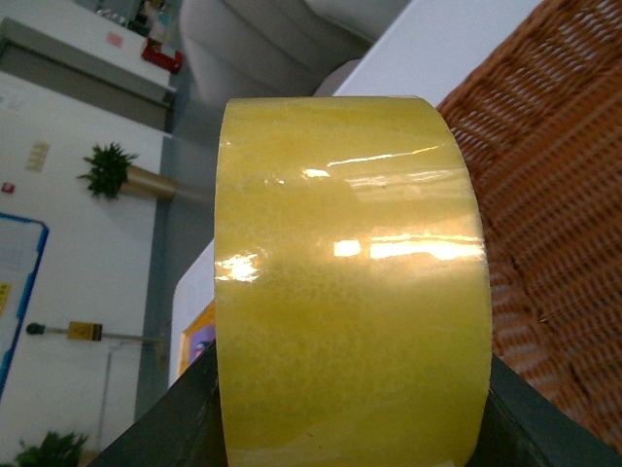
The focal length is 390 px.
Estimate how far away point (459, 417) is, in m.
0.069
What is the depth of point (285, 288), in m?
0.064
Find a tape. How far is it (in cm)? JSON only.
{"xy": [345, 263], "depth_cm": 6.6}
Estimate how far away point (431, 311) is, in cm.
6.6
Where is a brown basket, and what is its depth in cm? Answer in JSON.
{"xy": [560, 194], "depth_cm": 27.6}
